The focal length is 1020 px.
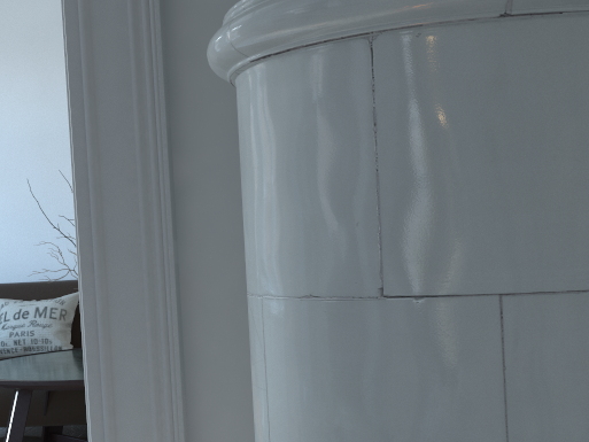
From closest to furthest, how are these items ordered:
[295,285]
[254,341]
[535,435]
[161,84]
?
[535,435] → [295,285] → [254,341] → [161,84]

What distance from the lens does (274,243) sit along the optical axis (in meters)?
1.35

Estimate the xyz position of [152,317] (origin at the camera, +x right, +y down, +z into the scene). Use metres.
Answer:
(-0.25, 0.17, 1.79)

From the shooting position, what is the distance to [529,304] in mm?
1177

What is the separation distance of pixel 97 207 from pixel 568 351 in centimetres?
92

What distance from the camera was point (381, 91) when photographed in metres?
1.22

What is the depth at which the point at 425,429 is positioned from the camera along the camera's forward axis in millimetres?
1201

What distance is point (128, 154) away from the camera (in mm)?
1796

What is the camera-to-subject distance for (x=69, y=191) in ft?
19.4

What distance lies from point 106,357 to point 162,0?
2.10ft

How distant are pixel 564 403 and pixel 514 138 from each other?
0.31 metres

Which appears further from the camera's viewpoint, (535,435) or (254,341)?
(254,341)

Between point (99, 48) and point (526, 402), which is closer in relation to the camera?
point (526, 402)

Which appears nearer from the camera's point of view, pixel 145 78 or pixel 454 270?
pixel 454 270

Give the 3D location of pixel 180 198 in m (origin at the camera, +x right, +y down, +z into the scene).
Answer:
(-0.21, -0.04, 1.84)

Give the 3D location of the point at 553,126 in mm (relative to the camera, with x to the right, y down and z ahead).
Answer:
(292, -105, 1180)

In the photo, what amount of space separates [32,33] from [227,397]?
4.54 m

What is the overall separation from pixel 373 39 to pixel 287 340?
1.31 feet

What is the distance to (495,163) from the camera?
1.18 meters

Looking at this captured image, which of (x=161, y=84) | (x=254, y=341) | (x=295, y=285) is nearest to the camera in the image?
(x=295, y=285)

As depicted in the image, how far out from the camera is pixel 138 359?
179 centimetres

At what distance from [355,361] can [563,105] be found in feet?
1.26

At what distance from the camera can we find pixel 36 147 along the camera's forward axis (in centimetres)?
591
